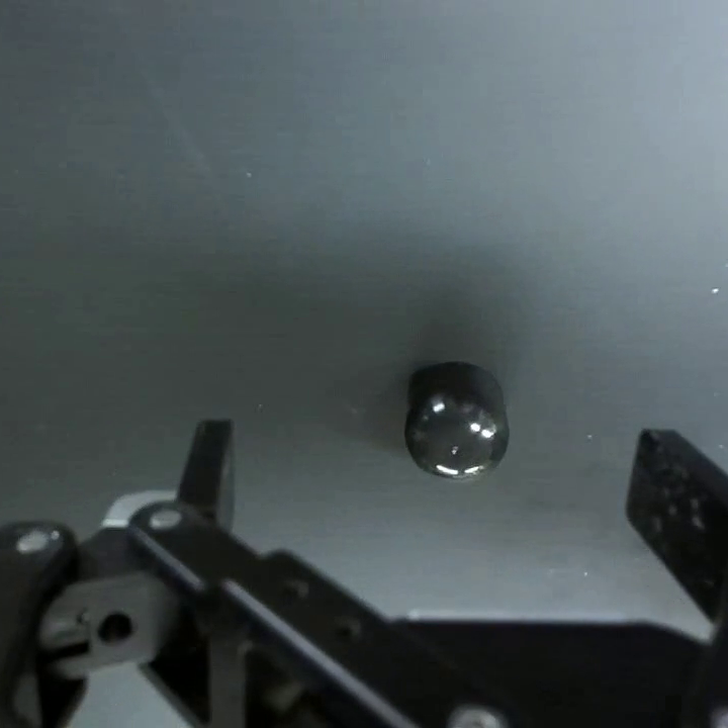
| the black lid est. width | 4.9 centimetres. |
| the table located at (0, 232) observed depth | 42.5 centimetres. |
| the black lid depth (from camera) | 35.8 centimetres. |
